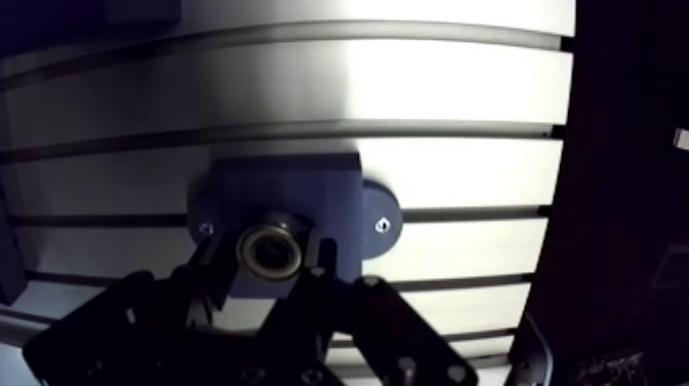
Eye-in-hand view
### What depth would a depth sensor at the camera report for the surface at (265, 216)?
177 mm.

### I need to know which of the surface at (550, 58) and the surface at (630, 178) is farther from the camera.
The surface at (630, 178).

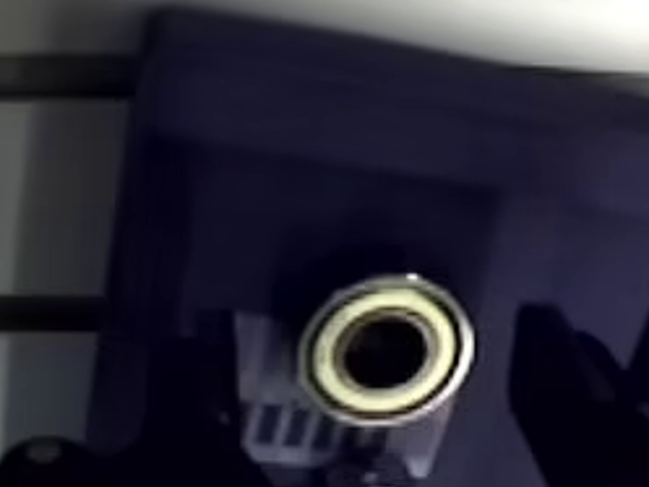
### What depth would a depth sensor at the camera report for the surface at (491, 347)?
205 mm.

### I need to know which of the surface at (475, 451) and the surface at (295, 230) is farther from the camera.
The surface at (475, 451).

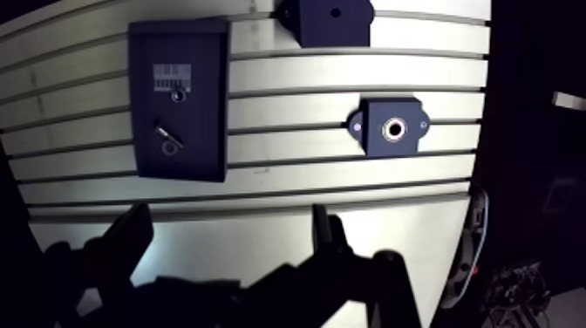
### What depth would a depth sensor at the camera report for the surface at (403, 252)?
542 mm.

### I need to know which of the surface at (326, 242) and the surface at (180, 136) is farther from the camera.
The surface at (180, 136).

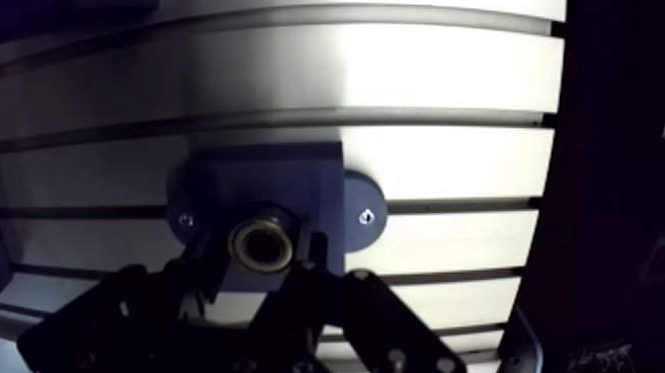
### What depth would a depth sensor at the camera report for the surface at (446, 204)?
212 mm.

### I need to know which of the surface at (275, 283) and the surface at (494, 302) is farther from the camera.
The surface at (494, 302).

